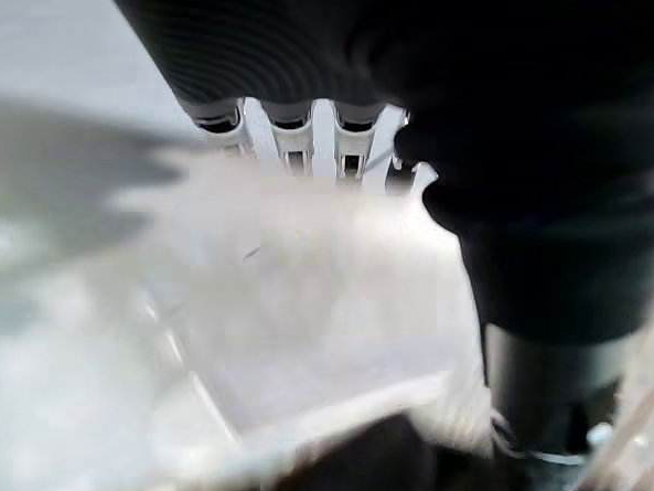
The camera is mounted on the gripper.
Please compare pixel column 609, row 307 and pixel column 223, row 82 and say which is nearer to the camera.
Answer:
Pixel column 609, row 307
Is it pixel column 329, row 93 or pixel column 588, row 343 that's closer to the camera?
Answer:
Pixel column 588, row 343
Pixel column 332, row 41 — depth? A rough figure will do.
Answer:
0.06 metres
